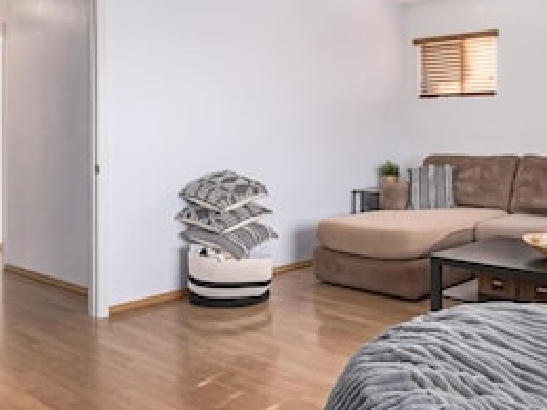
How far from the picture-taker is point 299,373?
3.21 meters

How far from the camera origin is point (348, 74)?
5775 mm

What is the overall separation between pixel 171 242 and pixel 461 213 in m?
2.26

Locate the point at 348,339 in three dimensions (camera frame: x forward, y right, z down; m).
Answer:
(3.67, 0.44, 0.74)

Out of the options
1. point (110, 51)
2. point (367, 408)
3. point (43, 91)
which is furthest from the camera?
point (43, 91)

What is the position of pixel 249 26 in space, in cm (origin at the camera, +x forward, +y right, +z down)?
(499, -17, -139)

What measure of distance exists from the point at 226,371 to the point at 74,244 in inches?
85.6

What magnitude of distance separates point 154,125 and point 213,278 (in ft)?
3.61

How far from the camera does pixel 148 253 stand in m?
4.61

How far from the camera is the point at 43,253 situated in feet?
17.9

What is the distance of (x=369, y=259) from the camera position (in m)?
4.62

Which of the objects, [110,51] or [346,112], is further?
[346,112]

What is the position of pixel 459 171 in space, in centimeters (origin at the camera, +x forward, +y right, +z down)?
(556, 167, -30)

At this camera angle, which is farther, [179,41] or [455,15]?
[455,15]

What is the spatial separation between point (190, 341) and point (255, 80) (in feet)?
7.08

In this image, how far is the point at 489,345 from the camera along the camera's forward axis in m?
1.48

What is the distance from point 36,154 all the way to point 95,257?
149cm

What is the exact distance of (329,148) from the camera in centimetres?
569

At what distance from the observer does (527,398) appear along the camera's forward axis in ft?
4.26

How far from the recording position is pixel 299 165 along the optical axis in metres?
5.47

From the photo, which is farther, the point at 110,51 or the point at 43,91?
the point at 43,91

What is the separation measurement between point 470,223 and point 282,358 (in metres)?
2.08

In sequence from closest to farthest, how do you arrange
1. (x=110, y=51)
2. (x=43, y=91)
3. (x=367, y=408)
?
1. (x=367, y=408)
2. (x=110, y=51)
3. (x=43, y=91)
